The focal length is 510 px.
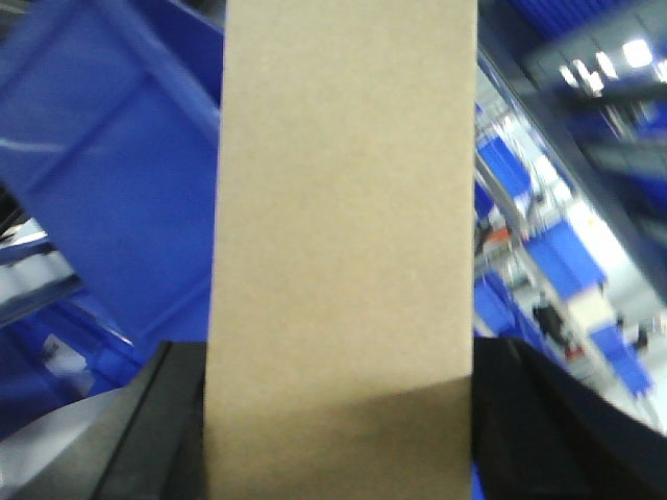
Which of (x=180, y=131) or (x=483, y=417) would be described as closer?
(x=483, y=417)

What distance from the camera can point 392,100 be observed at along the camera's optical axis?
9.9 cm

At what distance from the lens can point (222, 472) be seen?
9.1 centimetres

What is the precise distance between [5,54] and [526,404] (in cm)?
42.3

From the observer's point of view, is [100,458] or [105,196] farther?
[105,196]

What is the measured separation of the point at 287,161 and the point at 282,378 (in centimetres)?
4.1

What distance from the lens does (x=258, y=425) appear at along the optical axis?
92 mm

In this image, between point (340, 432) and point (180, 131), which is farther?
point (180, 131)

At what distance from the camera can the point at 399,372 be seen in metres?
0.094

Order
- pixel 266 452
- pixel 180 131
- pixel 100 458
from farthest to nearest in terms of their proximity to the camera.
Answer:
pixel 180 131, pixel 266 452, pixel 100 458

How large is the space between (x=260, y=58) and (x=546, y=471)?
0.085 metres

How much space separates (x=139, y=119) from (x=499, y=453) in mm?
355

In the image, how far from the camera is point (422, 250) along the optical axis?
0.317 feet

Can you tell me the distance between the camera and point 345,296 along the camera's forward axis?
0.315 feet

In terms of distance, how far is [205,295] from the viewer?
15.36 inches

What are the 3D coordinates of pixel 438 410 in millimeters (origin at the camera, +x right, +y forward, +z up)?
(18, 92, -32)

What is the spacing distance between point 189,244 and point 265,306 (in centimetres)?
30.7

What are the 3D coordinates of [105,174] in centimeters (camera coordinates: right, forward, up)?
(-17.0, 38.5, 4.3)

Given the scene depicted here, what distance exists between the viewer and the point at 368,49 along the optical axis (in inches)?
3.94

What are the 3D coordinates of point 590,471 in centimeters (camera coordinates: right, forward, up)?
(3.5, 7.1, -3.3)

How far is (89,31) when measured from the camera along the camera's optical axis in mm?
359

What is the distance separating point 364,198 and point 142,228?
328 mm

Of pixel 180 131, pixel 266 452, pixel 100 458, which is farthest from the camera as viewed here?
pixel 180 131
